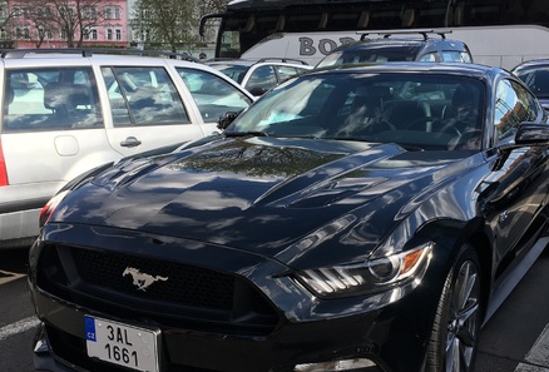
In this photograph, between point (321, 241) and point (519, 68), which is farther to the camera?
point (519, 68)

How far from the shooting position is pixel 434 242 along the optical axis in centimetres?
264

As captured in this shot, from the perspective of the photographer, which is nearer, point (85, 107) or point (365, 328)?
point (365, 328)

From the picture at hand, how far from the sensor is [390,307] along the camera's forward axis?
7.84 feet

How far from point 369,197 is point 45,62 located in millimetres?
3264

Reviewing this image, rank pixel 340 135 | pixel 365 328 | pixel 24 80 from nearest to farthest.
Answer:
pixel 365 328 < pixel 340 135 < pixel 24 80

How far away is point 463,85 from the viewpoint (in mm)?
3971

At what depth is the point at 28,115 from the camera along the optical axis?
15.5 ft

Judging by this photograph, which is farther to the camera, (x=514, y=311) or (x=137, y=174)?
(x=514, y=311)

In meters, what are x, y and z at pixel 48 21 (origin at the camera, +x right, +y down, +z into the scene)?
(-19.91, -14.46, 57.06)

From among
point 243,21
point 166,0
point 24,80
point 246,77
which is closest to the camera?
point 24,80

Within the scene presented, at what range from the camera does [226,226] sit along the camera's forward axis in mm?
2531

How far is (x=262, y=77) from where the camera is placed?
12.0 meters

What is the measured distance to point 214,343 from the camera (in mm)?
2323

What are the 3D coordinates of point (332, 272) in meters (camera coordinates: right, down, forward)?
(0.21, 0.31, 2.37)

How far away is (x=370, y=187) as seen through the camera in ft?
9.31

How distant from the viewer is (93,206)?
2.86 meters

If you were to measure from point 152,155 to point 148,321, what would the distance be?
4.59 ft

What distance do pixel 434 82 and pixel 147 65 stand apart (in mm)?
2742

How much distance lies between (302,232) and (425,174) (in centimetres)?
87

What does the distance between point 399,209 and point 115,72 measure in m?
3.47

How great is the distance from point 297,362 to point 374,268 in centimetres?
44

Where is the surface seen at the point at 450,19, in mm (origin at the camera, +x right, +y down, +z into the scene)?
(4691, -4441, 17165)
